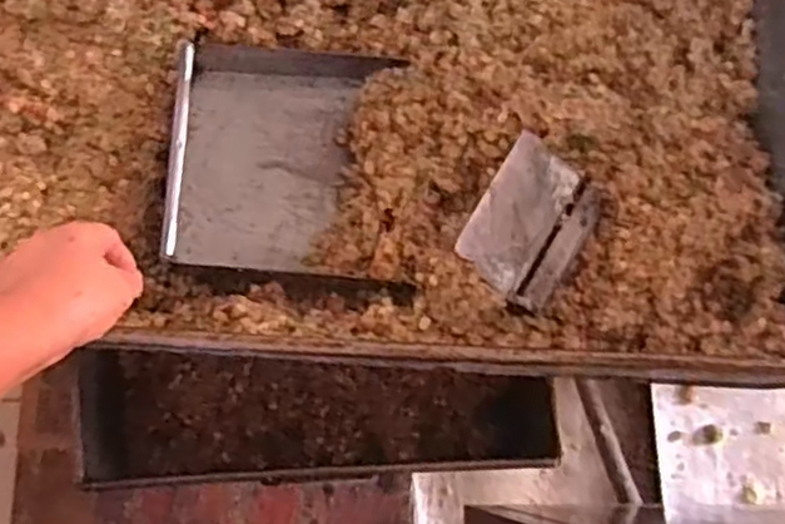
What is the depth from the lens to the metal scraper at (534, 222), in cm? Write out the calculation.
Edges: (568, 163), (490, 287)
Physical span across the view ≈ 12.5 cm
Apparent span = √((568 − 490)² + (287 − 163)²) = 146 px
Focal length ≈ 810 px
Depth = focal length × physical span ÷ apparent span = 810 × 12.5 ÷ 146 = 69.3 cm
